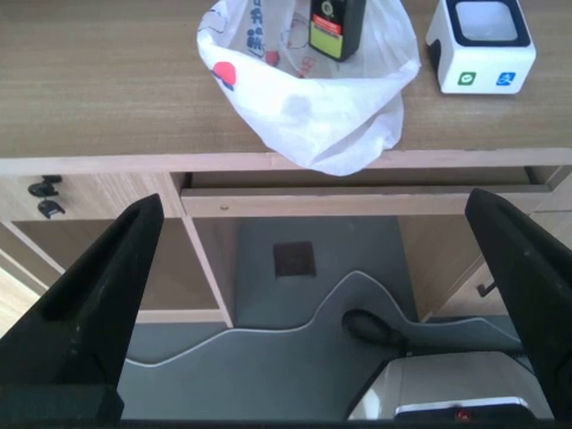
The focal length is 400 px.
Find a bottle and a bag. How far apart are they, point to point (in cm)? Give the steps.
Bottle: pixel (339, 48), depth ~ 49.1 cm
Bag: pixel (319, 105), depth ~ 36.9 cm
Gap across the image ~ 11.5 cm
Depth gap = 49.1 - 36.9 = 12.2 cm
Distance = sqrt(gap across the image**2 + depth gap**2) = sqrt(11.5**2 + 12.2**2) = 16.8 cm
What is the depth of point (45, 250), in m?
0.677
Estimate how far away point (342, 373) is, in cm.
97.4
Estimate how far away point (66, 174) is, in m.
0.472
